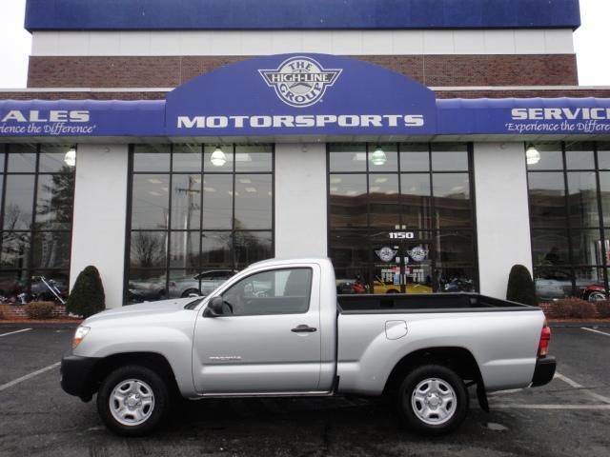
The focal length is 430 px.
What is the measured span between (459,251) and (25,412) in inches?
448

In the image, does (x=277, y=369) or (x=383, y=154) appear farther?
(x=383, y=154)

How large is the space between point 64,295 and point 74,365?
9.89 meters

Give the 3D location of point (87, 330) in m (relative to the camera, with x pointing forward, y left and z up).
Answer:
(4.30, 2.19, -1.03)

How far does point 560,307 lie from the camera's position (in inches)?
468

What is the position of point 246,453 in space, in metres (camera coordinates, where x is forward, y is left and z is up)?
(3.91, 0.54, -2.06)

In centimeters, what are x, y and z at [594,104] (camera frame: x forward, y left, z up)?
(1192, -804, 346)

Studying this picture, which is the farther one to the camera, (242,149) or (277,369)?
(242,149)

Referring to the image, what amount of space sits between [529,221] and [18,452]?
13122 mm

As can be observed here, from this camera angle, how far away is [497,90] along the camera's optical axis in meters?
13.3

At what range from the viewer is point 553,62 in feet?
53.5

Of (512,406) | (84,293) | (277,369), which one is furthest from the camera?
(84,293)

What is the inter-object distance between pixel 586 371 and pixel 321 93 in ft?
29.2

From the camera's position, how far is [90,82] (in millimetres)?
16141

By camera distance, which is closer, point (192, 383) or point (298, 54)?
point (192, 383)

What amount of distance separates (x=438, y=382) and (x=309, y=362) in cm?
130

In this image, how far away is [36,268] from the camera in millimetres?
13000

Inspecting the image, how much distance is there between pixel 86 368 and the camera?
418 cm

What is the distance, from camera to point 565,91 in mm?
13336

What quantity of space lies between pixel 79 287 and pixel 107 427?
8.56 metres

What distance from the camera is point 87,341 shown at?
4242mm

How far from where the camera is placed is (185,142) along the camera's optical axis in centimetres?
1286

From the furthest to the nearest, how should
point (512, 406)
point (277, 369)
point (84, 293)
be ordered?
point (84, 293), point (512, 406), point (277, 369)
